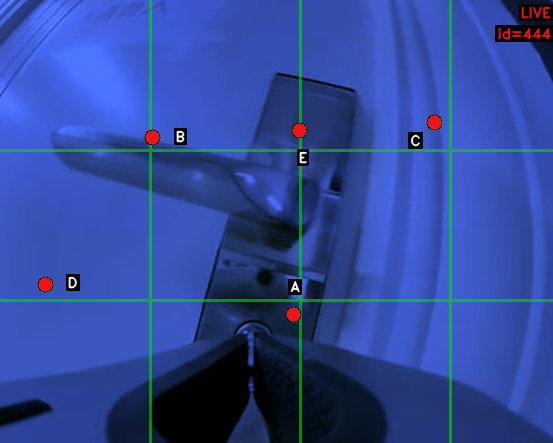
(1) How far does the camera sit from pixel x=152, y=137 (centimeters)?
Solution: Approximately 15.8 cm.
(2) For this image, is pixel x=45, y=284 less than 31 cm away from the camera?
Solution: Yes.
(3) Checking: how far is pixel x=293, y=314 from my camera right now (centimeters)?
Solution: The camera is 11.8 cm from pixel x=293, y=314.
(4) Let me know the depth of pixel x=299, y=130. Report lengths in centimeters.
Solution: Looks like 15.5 cm.
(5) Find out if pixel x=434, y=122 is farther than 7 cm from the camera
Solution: Yes.
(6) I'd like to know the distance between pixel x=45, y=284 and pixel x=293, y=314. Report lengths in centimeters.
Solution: Straight line: 19.1 cm.
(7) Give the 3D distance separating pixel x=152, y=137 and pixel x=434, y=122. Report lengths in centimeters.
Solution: Just about 20.2 cm.
